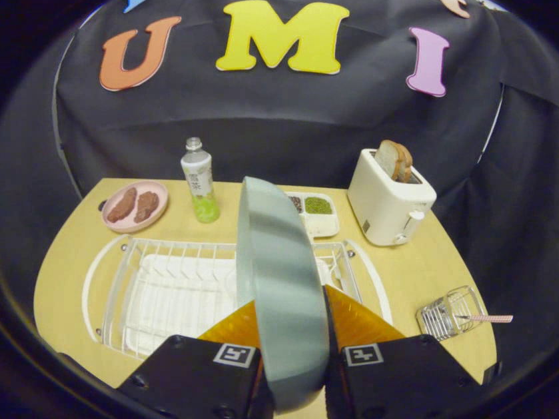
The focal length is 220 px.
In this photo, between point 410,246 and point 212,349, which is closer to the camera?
point 212,349

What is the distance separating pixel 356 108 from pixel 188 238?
0.609 metres

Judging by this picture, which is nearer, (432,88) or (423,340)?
(423,340)

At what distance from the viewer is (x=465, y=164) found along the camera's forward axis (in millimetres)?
633

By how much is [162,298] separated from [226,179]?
1.619ft

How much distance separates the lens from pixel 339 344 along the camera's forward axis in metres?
0.075

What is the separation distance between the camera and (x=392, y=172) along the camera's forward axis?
0.421 metres

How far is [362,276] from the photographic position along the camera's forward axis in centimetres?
40.3

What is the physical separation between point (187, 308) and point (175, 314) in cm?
2.8

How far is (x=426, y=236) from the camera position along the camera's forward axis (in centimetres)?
48.8

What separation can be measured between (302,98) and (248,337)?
0.620 m

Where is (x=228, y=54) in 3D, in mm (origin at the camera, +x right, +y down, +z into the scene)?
(-160, -481, 420)

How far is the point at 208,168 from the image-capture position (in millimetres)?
422

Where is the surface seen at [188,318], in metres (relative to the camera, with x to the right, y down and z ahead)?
(-0.163, 0.212, 0.296)

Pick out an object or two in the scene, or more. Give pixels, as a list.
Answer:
- white wire dish rack (165, 287)
- small wire basket (450, 312)
- spoon (488, 319)
- plate (278, 280)

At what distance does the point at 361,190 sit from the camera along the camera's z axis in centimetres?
49.8

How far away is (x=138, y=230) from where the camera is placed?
0.459 metres

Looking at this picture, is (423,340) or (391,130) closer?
(423,340)
